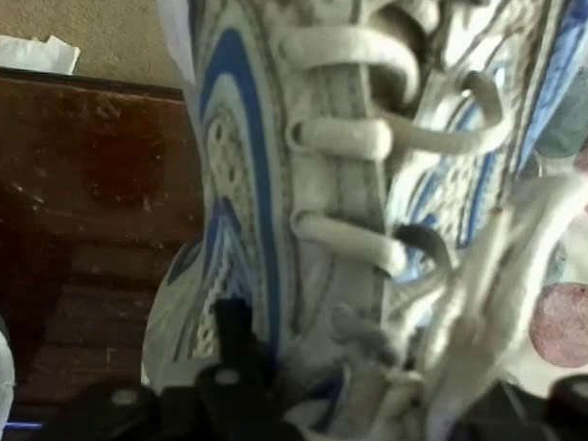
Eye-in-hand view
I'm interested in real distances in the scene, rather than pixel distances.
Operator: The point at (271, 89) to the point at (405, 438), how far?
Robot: approx. 6.4 cm
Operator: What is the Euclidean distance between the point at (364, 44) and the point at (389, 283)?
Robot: approx. 3.9 cm
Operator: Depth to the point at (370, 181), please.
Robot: approx. 11.7 cm
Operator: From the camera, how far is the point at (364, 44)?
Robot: approx. 11.0 cm
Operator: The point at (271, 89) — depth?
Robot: approx. 12.0 cm
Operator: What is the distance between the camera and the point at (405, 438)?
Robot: approx. 12.4 cm
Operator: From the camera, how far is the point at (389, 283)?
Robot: approx. 12.1 cm
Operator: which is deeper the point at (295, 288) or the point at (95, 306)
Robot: the point at (95, 306)
